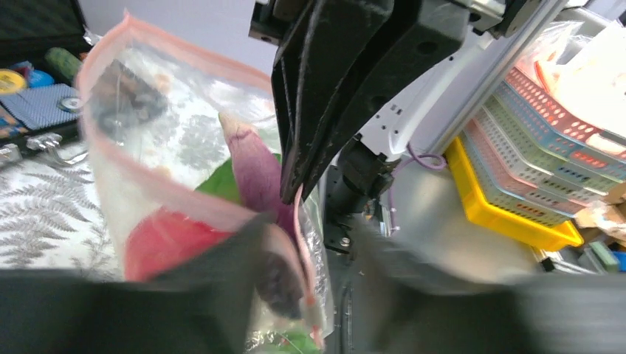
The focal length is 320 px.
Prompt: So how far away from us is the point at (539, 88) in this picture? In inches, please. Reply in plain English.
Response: The depth of the point at (539, 88) is 24.5 in.

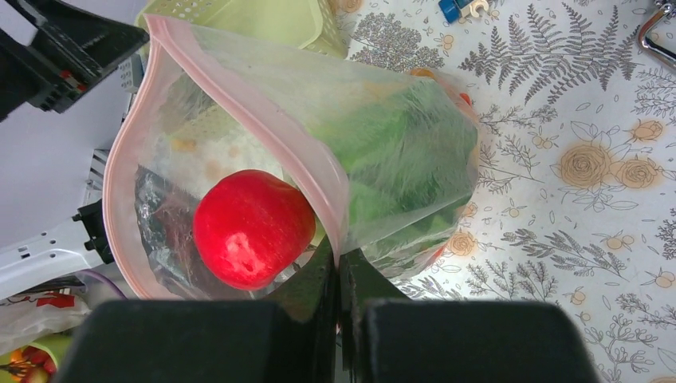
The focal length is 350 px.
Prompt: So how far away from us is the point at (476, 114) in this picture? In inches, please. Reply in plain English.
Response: The depth of the point at (476, 114) is 14.9 in.

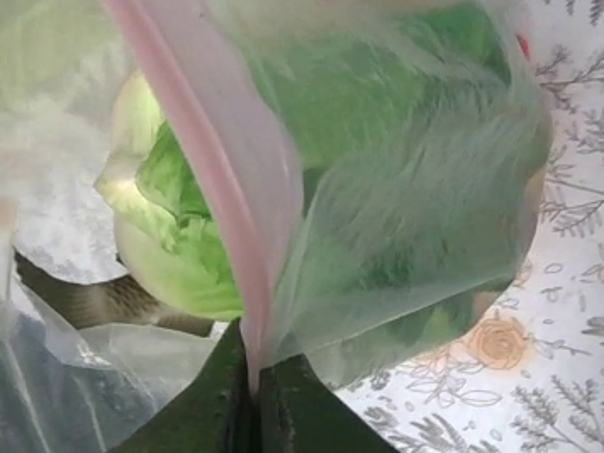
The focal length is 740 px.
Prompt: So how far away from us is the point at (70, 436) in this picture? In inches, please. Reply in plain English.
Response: The depth of the point at (70, 436) is 7.3 in.

